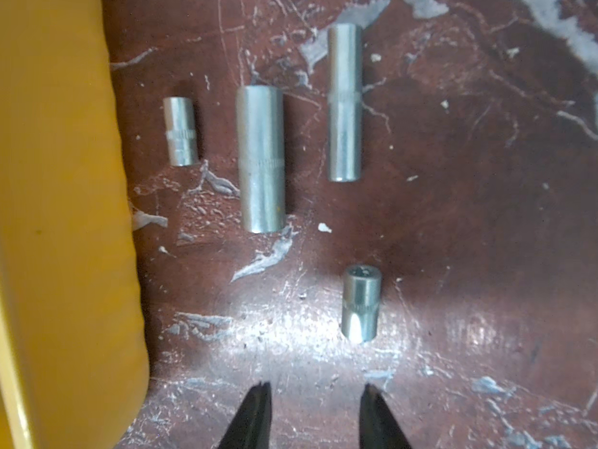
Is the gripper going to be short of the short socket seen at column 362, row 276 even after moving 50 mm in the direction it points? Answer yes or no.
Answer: No.
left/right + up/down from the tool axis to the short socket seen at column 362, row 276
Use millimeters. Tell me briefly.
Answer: Slide 18 mm right and 17 mm up.
